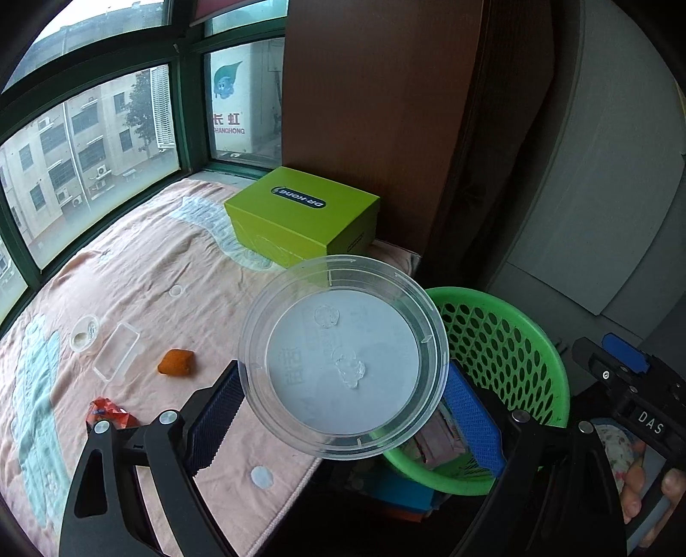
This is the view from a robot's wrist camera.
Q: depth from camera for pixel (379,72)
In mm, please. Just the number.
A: 270
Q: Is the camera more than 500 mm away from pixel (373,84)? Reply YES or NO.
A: NO
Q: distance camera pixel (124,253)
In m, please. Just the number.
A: 0.412
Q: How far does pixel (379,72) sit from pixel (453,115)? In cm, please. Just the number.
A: 11.9
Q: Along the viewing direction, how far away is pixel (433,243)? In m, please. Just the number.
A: 0.443
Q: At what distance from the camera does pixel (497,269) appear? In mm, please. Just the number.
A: 617
